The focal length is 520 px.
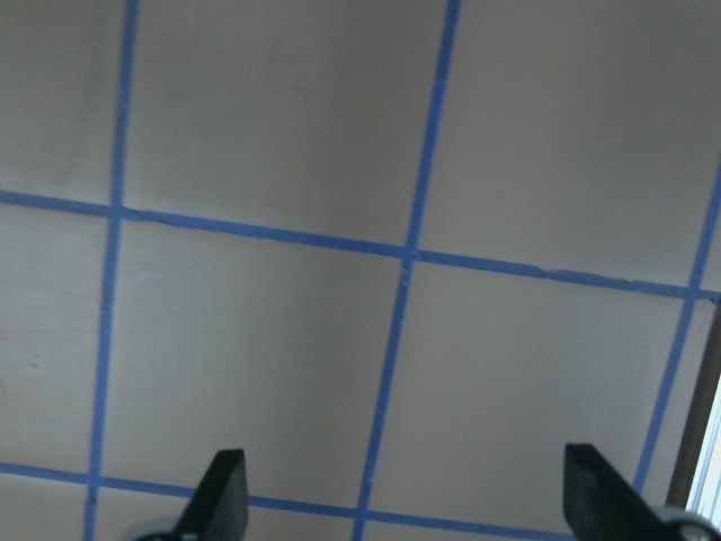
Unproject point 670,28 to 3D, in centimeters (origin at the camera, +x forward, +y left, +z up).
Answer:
(37.1, -22.0, 17.3)

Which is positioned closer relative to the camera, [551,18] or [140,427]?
[551,18]

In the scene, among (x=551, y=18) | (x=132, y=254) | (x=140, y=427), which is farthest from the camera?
(x=140, y=427)

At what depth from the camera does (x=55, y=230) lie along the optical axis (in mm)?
403

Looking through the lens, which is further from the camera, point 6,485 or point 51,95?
point 6,485

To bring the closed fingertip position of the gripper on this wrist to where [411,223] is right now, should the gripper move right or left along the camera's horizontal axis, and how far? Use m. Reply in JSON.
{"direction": "right", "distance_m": 0.025}

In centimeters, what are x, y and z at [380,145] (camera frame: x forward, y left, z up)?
(38.8, -1.3, 9.2)

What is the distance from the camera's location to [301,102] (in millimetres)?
383

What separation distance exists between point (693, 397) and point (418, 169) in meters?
0.291

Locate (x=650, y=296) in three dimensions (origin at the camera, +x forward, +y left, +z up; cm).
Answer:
(40.9, -22.5, -2.1)

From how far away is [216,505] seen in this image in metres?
0.117

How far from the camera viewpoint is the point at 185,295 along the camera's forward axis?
41.2 centimetres

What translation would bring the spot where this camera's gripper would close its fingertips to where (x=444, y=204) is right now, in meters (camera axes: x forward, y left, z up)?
(0.236, -0.050, 0.108)

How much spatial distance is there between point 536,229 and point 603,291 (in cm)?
7.3

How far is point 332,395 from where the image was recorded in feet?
1.400

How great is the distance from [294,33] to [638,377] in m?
0.375

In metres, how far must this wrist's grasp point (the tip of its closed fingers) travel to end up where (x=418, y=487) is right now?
0.310

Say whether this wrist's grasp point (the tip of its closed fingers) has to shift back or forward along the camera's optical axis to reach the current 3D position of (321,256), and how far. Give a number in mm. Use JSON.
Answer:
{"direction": "forward", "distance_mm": 245}

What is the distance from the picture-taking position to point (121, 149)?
39.1 cm

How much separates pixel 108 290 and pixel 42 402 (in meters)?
0.116

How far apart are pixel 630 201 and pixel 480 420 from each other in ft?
0.682

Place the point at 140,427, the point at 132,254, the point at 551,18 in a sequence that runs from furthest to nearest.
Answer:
the point at 140,427 → the point at 132,254 → the point at 551,18

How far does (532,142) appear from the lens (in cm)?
38.7

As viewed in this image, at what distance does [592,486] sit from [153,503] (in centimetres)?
42.4

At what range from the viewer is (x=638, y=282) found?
0.407 meters

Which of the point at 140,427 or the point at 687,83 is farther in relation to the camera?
the point at 140,427

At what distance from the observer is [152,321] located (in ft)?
1.366
